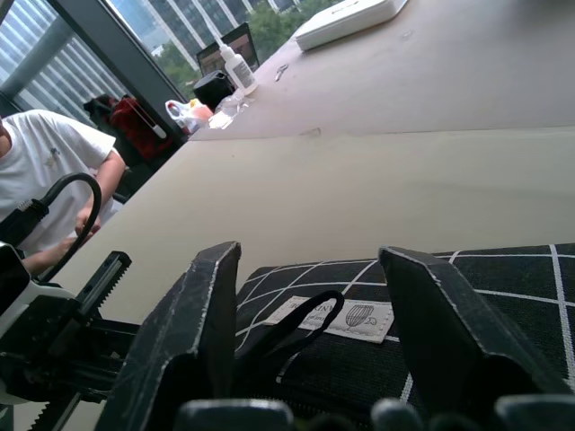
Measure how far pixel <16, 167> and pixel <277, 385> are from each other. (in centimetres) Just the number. 112.8
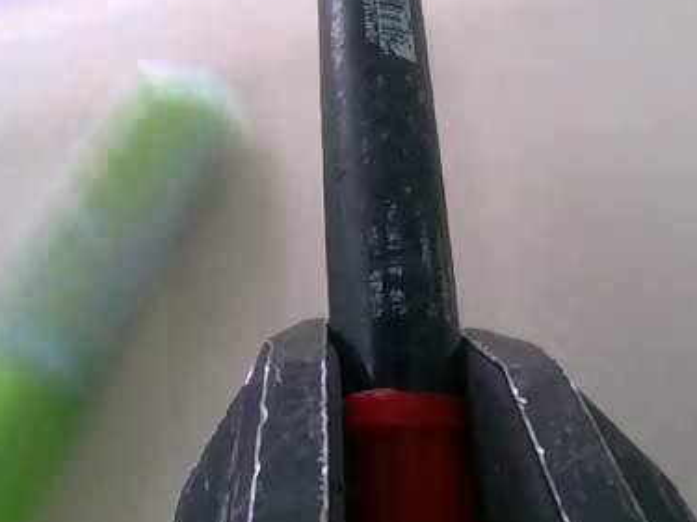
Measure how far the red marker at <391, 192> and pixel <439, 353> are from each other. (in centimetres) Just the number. 2.4
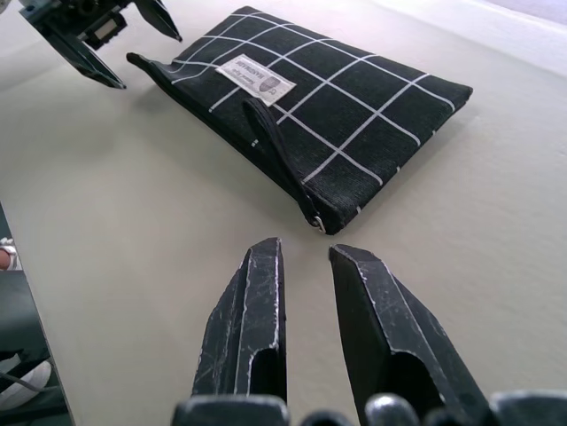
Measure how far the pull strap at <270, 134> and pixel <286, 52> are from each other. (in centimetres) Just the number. 11.9
